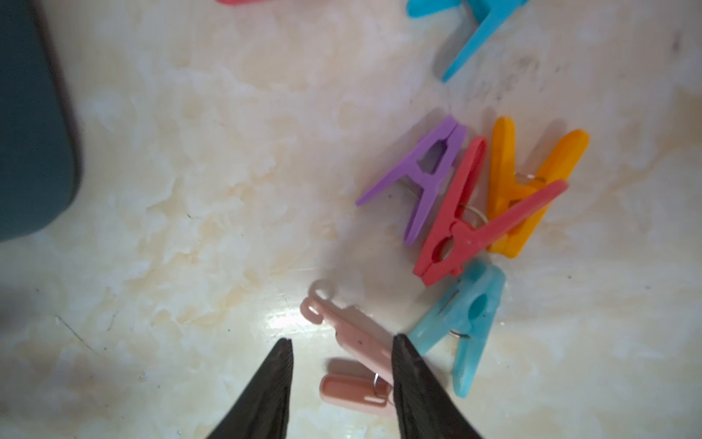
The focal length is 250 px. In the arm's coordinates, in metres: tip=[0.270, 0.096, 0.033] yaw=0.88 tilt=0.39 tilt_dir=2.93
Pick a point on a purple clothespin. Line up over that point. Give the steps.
Purple clothespin: pixel (449, 133)
Where the gripper would land: (355, 316)
Error right in the image ≈ 0.038 m
Error up in the image ≈ 0.079 m
Image right, in the arm's axes = (cos(yaw), sin(yaw)) = (cos(0.88), sin(0.88)) = (0.637, 0.771)
Image up, in the arm's axes = (-sin(yaw), cos(yaw)) = (-0.771, 0.637)
Move = error right * image right + error up * image up = 0.038 * (0.637, 0.771) + 0.079 * (-0.771, 0.637) = (-0.037, 0.080) m
Target = tip + move = (0.270, 0.096) + (-0.037, 0.080) = (0.233, 0.176) m
Distance to move = sqrt((-0.037)^2 + 0.080^2) = 0.088 m
Already lined up (within 0.02 m)? 0.088 >= 0.02, so no
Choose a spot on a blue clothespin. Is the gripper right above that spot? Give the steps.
Blue clothespin: pixel (461, 314)
Where the gripper would land: (355, 316)
Error right in the image ≈ 0.047 m
Error up in the image ≈ 0.011 m
Image right, in the arm's axes = (cos(yaw), sin(yaw)) = (cos(0.88), sin(0.88)) = (0.637, 0.771)
Image up, in the arm's axes = (-sin(yaw), cos(yaw)) = (-0.771, 0.637)
Move = error right * image right + error up * image up = 0.047 * (0.637, 0.771) + 0.011 * (-0.771, 0.637) = (0.021, 0.043) m
Target = tip + move = (0.270, 0.096) + (0.021, 0.043) = (0.291, 0.139) m
Distance to move = sqrt(0.021^2 + 0.043^2) = 0.048 m
Lined up (within 0.02 m)? 0.048 >= 0.02, so no
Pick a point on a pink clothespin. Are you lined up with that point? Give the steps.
Pink clothespin: pixel (349, 392)
Where the gripper would land: (355, 316)
Error right in the image ≈ -0.002 m
Error up in the image ≈ -0.034 m
Image right, in the arm's axes = (cos(yaw), sin(yaw)) = (cos(0.88), sin(0.88)) = (0.637, 0.771)
Image up, in the arm's axes = (-sin(yaw), cos(yaw)) = (-0.771, 0.637)
Move = error right * image right + error up * image up = -0.002 * (0.637, 0.771) + (-0.034) * (-0.771, 0.637) = (0.025, -0.023) m
Target = tip + move = (0.270, 0.096) + (0.025, -0.023) = (0.295, 0.073) m
Distance to move = sqrt(0.025^2 + (-0.023)^2) = 0.034 m
Lined up (within 0.02 m)? 0.034 >= 0.02, so no
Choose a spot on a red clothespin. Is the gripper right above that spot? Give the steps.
Red clothespin: pixel (452, 231)
Where the gripper would land: (355, 316)
Error right in the image ≈ 0.040 m
Error up in the image ≈ 0.044 m
Image right, in the arm's axes = (cos(yaw), sin(yaw)) = (cos(0.88), sin(0.88)) = (0.637, 0.771)
Image up, in the arm's axes = (-sin(yaw), cos(yaw)) = (-0.771, 0.637)
Move = error right * image right + error up * image up = 0.040 * (0.637, 0.771) + 0.044 * (-0.771, 0.637) = (-0.008, 0.059) m
Target = tip + move = (0.270, 0.096) + (-0.008, 0.059) = (0.262, 0.155) m
Distance to move = sqrt((-0.008)^2 + 0.059^2) = 0.060 m
Lined up (within 0.02 m)? 0.060 >= 0.02, so no
